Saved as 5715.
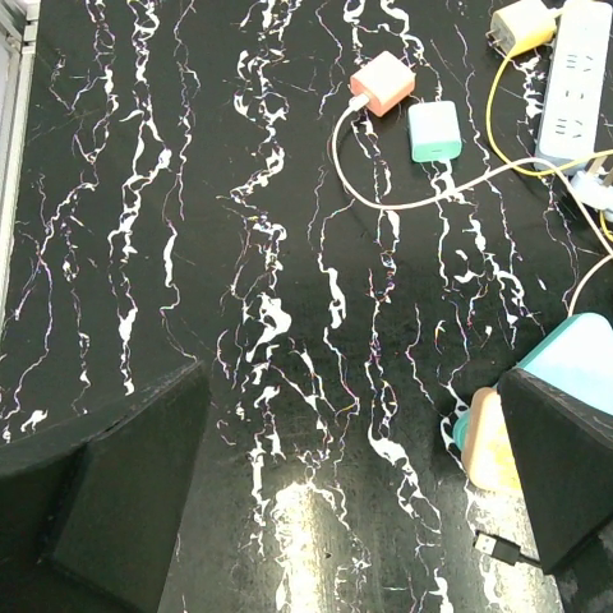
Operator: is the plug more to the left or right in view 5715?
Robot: Right
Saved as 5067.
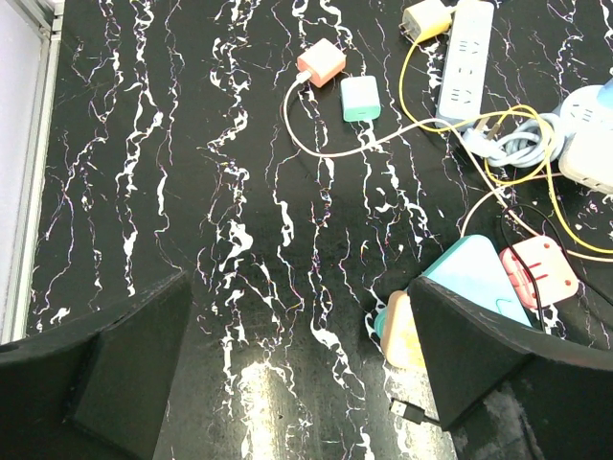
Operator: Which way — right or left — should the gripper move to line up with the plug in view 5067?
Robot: Right
